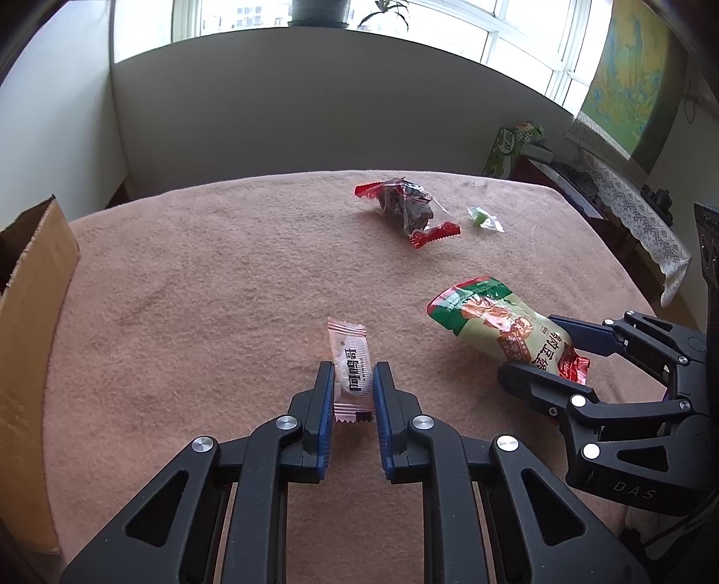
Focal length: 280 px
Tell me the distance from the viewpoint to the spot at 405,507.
9.6 cm
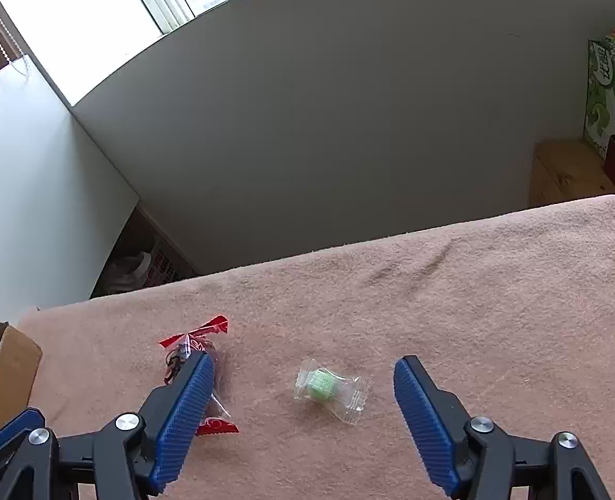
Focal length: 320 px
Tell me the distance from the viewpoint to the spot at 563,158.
50.9 cm
